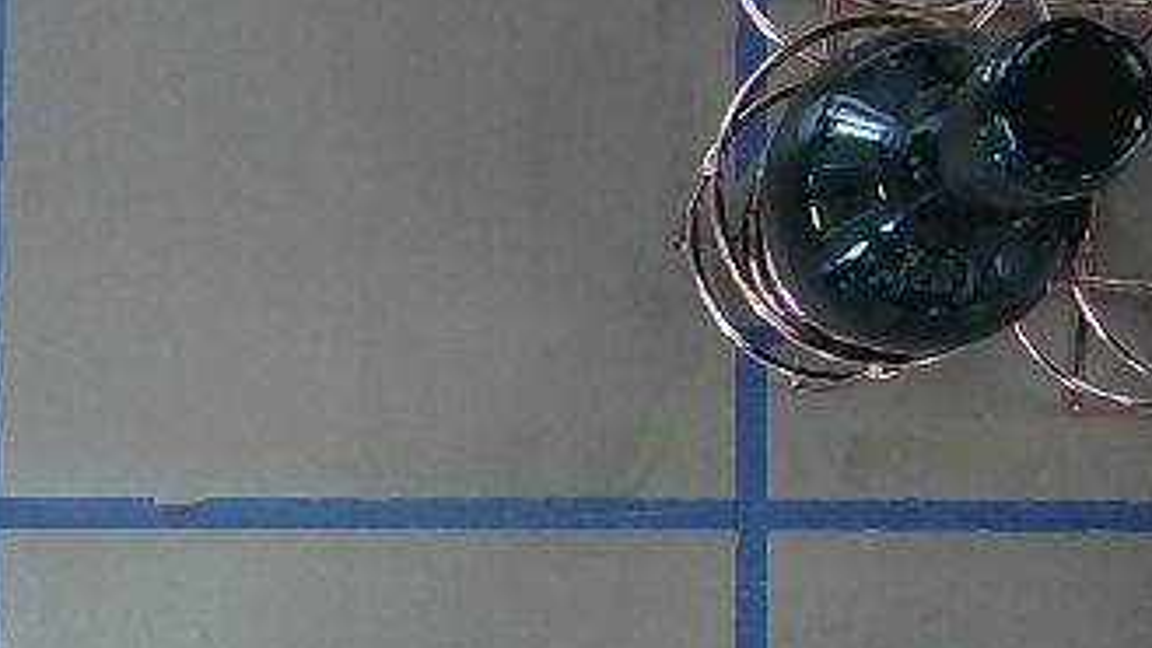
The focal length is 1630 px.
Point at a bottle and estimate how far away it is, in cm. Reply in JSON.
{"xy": [936, 162], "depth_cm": 31.4}
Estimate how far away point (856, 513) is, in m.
0.514
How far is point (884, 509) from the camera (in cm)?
51.4
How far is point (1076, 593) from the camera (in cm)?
51.3
